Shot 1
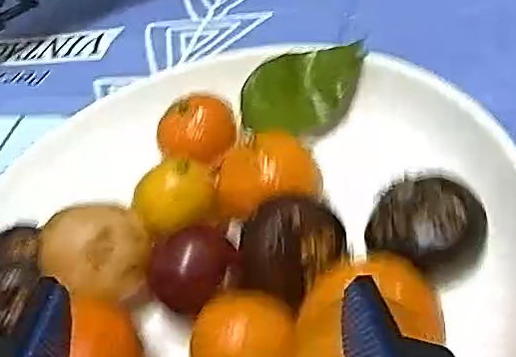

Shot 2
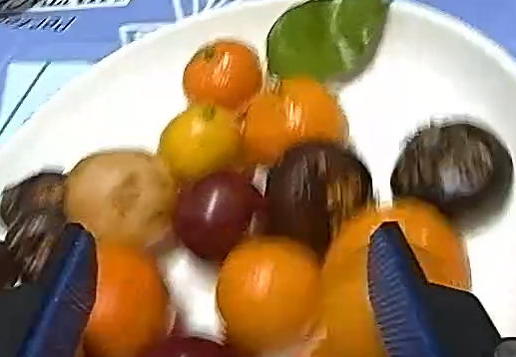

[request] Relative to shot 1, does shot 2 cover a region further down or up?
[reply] down
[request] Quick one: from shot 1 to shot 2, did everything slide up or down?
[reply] up
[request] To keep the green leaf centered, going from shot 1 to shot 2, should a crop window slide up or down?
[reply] up
